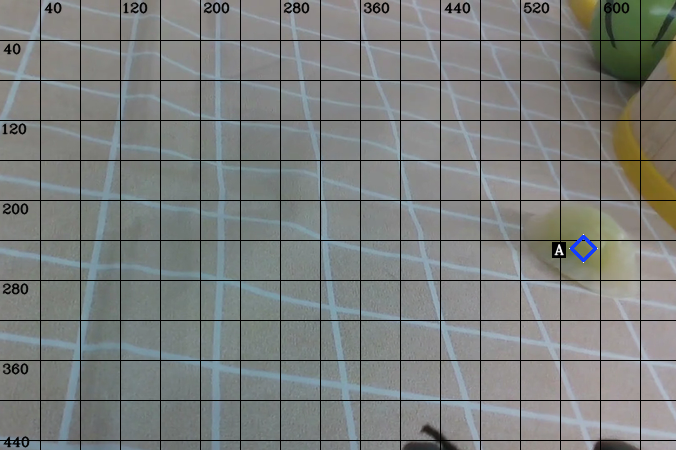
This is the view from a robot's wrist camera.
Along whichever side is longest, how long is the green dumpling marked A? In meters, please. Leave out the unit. 0.05
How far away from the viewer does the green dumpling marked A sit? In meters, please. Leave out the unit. 0.35
